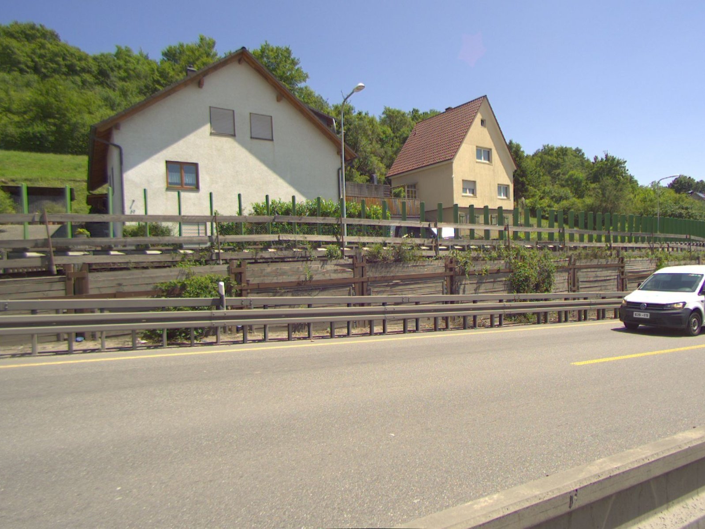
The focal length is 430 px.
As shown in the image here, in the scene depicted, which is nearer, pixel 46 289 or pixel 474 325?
pixel 46 289

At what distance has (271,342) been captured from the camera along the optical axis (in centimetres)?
888

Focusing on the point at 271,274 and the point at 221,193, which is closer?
the point at 271,274

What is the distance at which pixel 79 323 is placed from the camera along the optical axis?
778 cm

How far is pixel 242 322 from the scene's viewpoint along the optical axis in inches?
359

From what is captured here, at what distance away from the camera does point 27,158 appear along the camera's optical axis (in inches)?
1587

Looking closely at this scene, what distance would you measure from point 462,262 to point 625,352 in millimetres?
5560

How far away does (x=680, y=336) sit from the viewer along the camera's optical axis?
999cm

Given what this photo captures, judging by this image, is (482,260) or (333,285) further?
(482,260)

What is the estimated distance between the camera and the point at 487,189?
3502 cm

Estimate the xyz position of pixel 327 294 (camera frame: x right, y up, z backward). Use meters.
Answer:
(-0.57, -0.67, -10.08)

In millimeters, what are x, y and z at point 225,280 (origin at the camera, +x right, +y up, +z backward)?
(-2816, -347, -9870)

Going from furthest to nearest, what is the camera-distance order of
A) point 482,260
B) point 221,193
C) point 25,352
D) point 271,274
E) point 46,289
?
point 221,193, point 482,260, point 271,274, point 46,289, point 25,352

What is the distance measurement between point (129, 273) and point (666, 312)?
522 inches

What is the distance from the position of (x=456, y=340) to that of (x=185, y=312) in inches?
219

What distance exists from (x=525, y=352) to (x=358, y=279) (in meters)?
4.82

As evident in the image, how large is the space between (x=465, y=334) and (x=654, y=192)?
76.6 meters

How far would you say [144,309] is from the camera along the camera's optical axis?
326 inches

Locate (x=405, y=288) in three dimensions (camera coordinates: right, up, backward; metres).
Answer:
(1.48, -0.65, -11.95)

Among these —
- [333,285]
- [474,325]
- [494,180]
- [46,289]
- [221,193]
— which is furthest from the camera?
[494,180]

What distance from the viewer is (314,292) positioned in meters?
10.8

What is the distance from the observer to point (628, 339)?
9.36 m

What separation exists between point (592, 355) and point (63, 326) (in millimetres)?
9237
